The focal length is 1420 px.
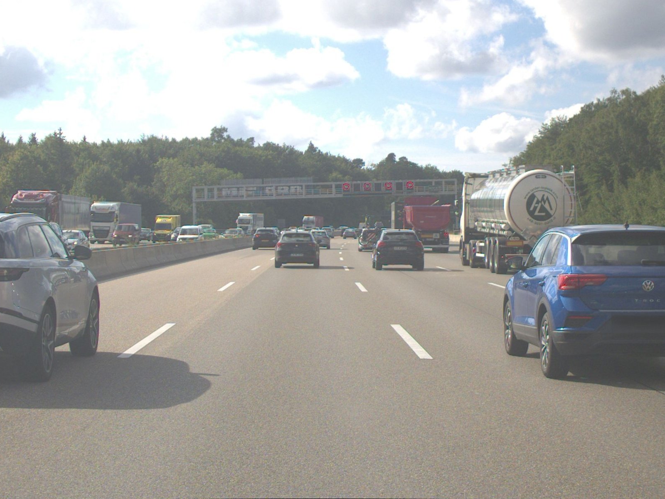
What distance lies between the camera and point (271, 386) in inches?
540

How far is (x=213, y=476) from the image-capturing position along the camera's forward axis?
878cm

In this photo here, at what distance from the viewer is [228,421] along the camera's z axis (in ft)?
37.6

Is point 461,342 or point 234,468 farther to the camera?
point 461,342

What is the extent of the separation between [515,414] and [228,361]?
534cm

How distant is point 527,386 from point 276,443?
4.29 meters

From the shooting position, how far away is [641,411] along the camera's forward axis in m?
12.0

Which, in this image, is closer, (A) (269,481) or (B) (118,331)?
(A) (269,481)

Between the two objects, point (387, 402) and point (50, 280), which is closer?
point (387, 402)

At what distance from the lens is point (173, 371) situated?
591 inches

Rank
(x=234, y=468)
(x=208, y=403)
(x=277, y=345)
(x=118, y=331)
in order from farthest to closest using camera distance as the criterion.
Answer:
(x=118, y=331), (x=277, y=345), (x=208, y=403), (x=234, y=468)

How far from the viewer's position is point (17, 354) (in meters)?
12.1

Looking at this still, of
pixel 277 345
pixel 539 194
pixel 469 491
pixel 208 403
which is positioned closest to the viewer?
pixel 469 491

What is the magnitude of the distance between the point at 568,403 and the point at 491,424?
1.78m

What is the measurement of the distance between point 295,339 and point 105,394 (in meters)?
6.65

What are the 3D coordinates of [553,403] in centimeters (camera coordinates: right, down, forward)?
(194, 134, 1254)

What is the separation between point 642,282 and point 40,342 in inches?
212

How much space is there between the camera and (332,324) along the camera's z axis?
22.3 m

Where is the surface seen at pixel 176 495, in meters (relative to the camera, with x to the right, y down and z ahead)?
(-0.89, 1.39, 8.11)

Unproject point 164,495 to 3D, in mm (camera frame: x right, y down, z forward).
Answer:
(-955, 1386, 8084)

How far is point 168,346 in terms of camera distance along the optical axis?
1823 centimetres

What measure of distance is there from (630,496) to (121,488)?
2.94 m

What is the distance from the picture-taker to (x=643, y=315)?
40.9 feet
